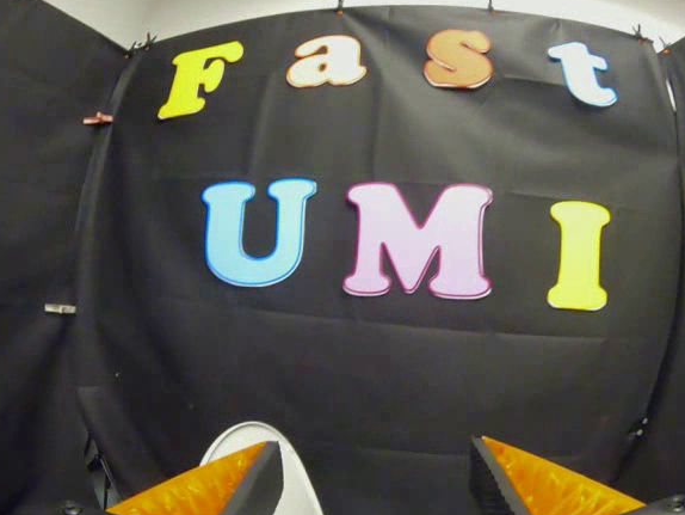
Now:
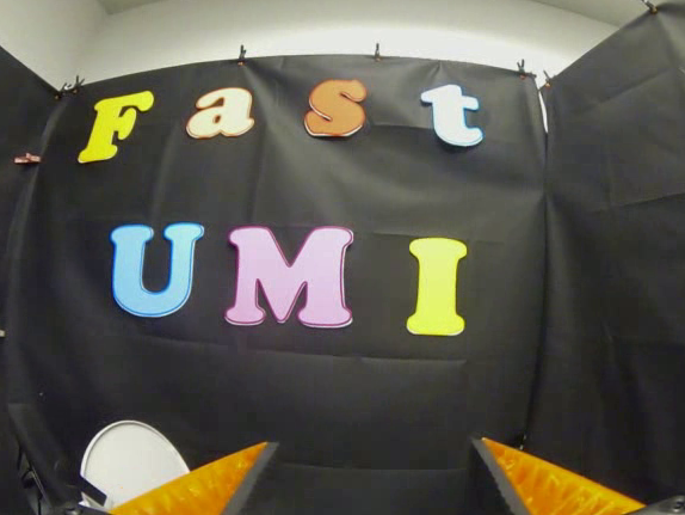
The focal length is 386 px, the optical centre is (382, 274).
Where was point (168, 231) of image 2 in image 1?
[273, 188]
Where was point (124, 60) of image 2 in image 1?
[200, 17]
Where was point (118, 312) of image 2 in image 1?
[213, 281]
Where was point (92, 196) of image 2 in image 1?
[178, 154]
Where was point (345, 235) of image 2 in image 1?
[482, 195]
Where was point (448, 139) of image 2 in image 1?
[582, 97]
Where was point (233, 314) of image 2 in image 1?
[352, 283]
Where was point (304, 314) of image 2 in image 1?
[437, 283]
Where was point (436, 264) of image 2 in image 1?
[579, 231]
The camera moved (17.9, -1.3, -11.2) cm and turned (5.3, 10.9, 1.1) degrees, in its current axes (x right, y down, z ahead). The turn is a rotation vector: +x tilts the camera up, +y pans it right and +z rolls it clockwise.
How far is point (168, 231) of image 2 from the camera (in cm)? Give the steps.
Match in image 1: (273, 188)
Lens distortion: too large to triangulate
Depth ≈ 107.1 cm
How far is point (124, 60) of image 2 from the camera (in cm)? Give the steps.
Match in image 1: (200, 17)
Lens distortion: too large to triangulate
Depth ≈ 117.5 cm
